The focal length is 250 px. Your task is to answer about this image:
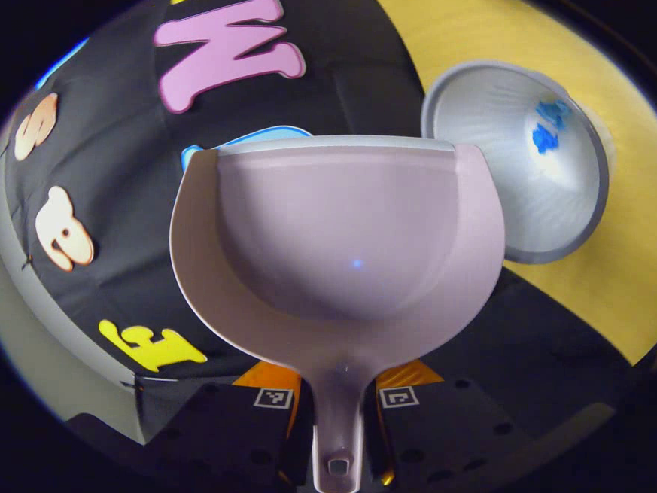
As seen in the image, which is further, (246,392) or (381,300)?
(381,300)

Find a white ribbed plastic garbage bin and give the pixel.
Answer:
(517,159)

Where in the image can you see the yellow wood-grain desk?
(637, 219)

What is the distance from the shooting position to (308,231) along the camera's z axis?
0.510ft

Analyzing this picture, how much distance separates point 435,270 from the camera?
14.5 centimetres

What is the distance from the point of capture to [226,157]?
0.154 m

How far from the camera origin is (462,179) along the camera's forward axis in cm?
14.6

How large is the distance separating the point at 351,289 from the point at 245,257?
2.90 inches

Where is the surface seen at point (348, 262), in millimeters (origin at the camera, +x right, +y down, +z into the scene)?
(13, 11, 152)

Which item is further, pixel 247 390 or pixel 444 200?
pixel 444 200

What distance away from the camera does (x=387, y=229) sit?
5.95 inches

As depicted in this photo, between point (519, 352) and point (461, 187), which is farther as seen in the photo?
point (519, 352)

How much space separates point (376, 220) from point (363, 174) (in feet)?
0.116

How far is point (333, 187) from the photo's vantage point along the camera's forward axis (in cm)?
15.2

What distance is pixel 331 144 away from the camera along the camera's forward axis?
0.146 m

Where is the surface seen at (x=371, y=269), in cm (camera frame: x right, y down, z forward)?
(2.7, 1.6, 15.0)

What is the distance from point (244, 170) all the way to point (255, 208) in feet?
0.107

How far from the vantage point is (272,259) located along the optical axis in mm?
157

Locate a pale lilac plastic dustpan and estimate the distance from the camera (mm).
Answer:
(336, 233), 154 mm

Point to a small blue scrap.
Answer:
(545, 139)

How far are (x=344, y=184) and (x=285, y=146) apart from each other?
5.0 centimetres
